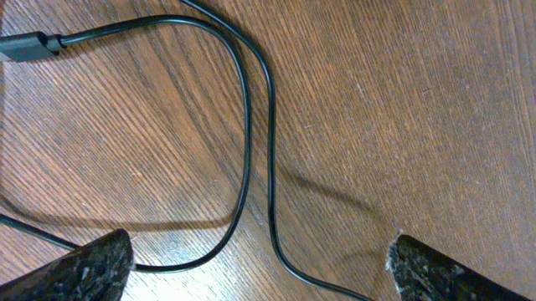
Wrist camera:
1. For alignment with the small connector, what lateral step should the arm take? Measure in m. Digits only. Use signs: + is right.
-0.092
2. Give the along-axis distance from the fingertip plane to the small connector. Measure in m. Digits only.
0.041
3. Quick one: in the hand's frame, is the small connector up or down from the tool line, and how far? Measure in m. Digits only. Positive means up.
+0.063
